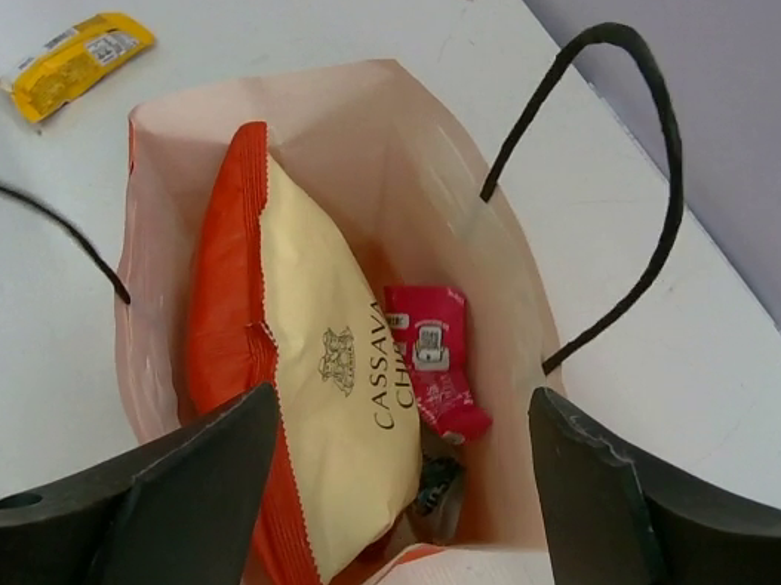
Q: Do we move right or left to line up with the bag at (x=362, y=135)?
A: I'd say left.
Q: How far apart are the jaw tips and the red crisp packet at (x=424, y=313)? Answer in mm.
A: The fingertips are 167 mm from the red crisp packet at (x=424, y=313).
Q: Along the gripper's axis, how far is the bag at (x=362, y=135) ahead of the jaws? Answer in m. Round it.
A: 0.16 m from the fingertips.
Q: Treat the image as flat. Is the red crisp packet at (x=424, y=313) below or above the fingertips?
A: In the image, the red crisp packet at (x=424, y=313) is above the fingertips.
